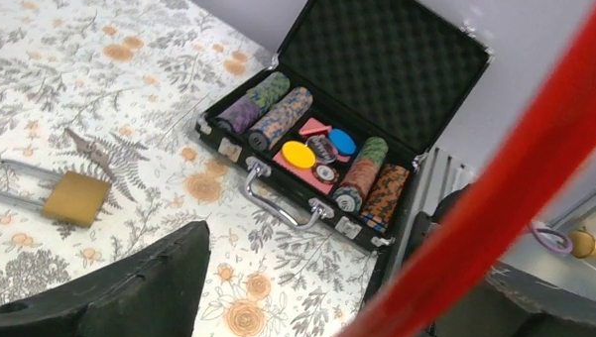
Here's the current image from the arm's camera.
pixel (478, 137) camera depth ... 78.4 centimetres
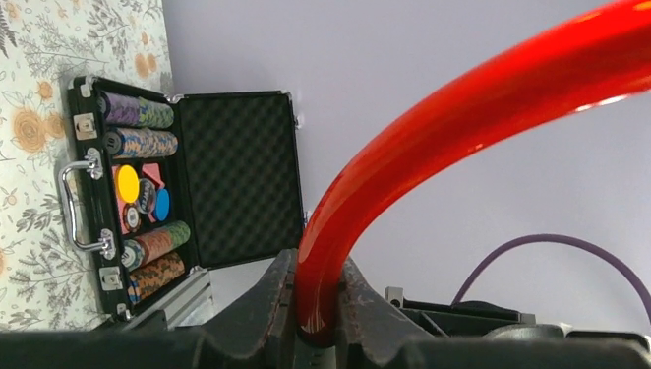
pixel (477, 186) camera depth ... 79.8 centimetres
